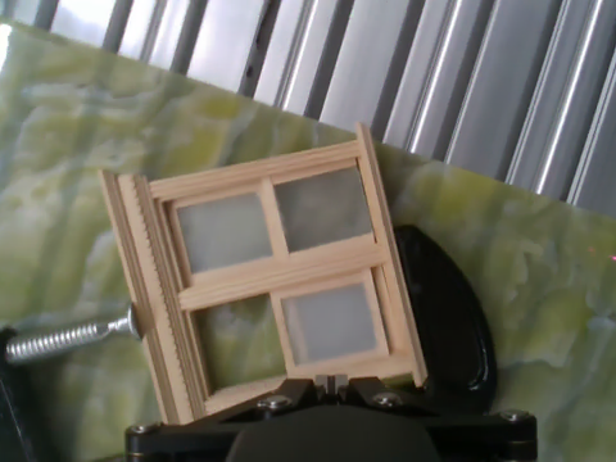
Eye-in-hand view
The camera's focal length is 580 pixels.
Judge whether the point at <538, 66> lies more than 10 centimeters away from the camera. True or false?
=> True
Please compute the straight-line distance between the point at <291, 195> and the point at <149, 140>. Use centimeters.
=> Roughly 8.7 centimeters
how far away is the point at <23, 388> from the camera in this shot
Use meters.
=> Roughly 0.329 meters
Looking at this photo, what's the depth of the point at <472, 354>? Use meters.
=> Roughly 0.325 meters
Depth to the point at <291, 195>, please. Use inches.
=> Roughly 13.1 inches
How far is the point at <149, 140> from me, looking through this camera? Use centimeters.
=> Roughly 33.8 centimeters
